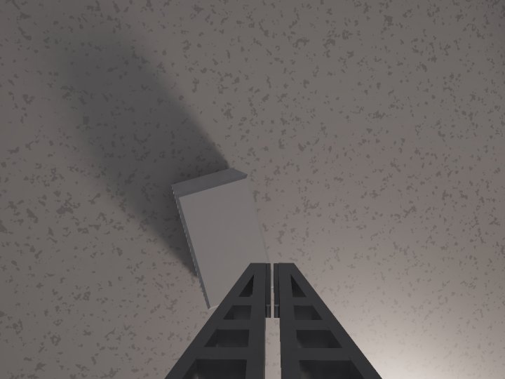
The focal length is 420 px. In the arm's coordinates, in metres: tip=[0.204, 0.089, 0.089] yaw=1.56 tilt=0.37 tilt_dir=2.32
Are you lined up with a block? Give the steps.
Block: pixel (221, 229)
Where the gripper would land: (235, 228)
Gap right in the picture: about -0.006 m
Gap up in the picture: about -0.001 m
Picture right, in the arm's axes = (cos(yaw), sin(yaw)) = (cos(1.56), sin(1.56)) = (0.011, 1.000)
Picture up, in the arm's axes = (-sin(yaw), cos(yaw)) = (-1.000, 0.011)
Move = gap right * picture right + gap up * picture up = -0.006 * (0.011, 1.000) + (-0.001) * (-1.000, 0.011) = (0.001, -0.006) m
New position = tip + move = (0.204, 0.089) + (0.001, -0.006) = (0.205, 0.083) m
Length of the move = sqrt(0.001^2 + (-0.006)^2) = 0.006 m
Lined up (within 0.02 m)? 0.006 < 0.02, so yes
